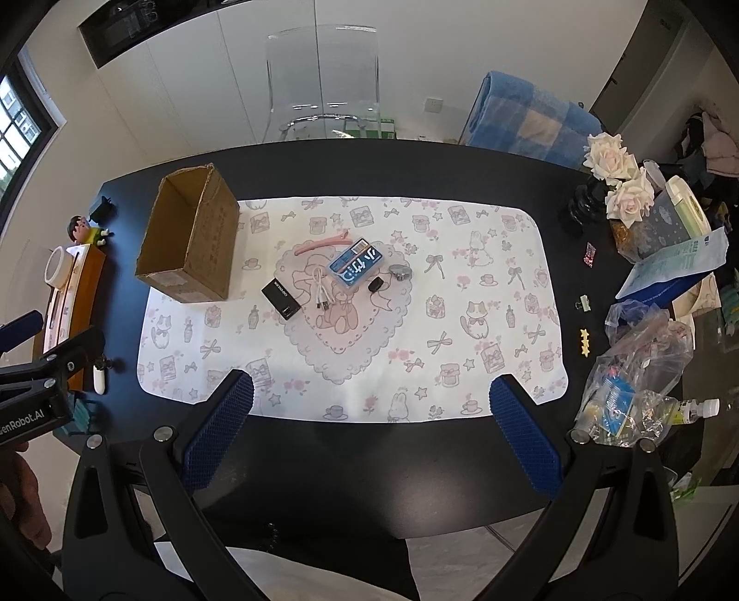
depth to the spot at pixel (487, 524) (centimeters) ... 32.5
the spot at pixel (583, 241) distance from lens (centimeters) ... 50.7
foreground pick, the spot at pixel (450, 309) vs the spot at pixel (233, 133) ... spot at pixel (450, 309)
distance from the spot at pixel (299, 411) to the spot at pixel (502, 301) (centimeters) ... 37.3
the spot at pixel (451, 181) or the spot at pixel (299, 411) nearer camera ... spot at pixel (299, 411)
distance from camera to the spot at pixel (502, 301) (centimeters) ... 45.3
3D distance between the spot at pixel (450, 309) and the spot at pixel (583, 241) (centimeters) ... 38.8
